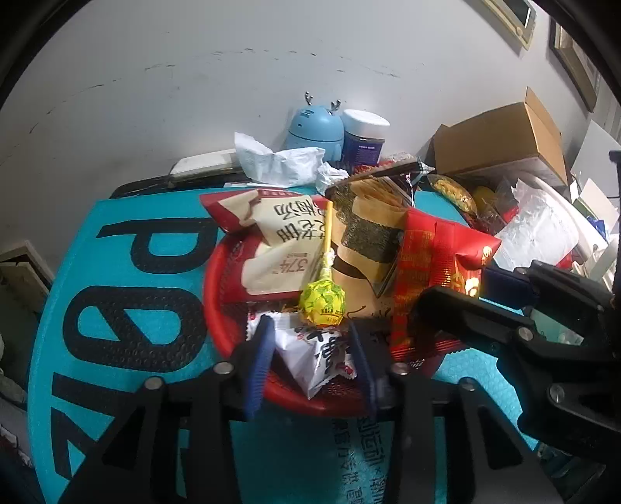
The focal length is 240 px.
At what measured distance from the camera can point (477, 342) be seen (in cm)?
6.8

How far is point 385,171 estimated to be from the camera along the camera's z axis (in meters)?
0.132

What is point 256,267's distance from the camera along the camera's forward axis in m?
0.122

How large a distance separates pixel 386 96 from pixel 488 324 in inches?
15.83

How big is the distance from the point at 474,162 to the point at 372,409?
0.419 m

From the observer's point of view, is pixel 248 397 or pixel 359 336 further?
pixel 359 336

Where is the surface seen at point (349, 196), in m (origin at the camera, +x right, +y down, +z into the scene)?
(0.026, -0.041, 0.144)

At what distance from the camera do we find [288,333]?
121 millimetres

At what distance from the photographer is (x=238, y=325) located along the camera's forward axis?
13.5cm

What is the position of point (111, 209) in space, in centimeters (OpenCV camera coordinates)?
(-29.3, -7.9, 25.8)

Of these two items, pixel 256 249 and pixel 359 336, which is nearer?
pixel 359 336

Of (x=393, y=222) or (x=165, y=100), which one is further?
(x=165, y=100)

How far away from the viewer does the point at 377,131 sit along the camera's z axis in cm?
31.0

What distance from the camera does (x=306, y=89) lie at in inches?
11.70

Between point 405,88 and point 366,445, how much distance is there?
0.488 metres

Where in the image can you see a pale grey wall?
(233, 77)

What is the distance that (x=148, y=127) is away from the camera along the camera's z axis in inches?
10.77

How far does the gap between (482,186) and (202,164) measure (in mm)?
494

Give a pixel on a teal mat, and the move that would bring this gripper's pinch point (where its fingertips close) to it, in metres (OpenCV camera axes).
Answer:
[117, 310], offset (-0.182, 0.011, 0.039)
